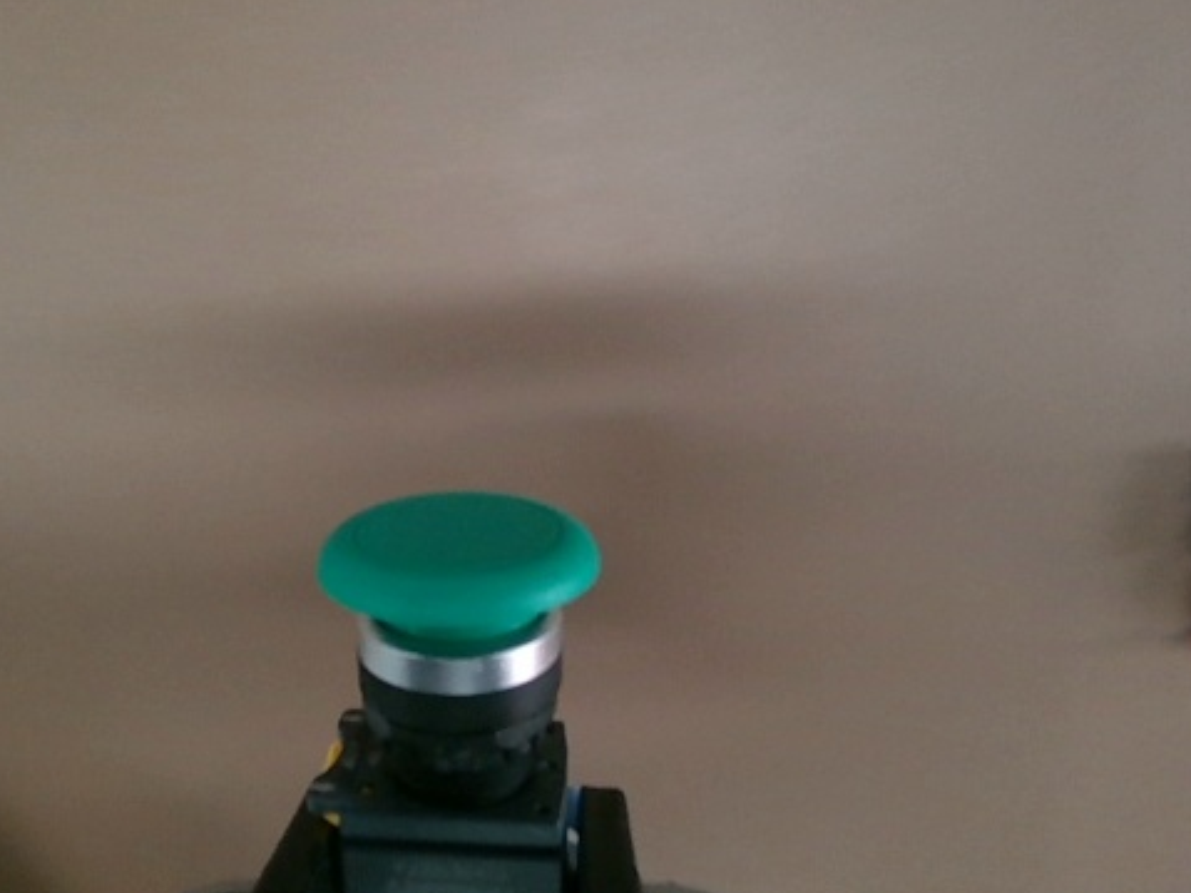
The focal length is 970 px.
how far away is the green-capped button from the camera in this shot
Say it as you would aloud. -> One hundred thirty-four millimetres
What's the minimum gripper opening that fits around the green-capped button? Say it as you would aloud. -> Forty millimetres
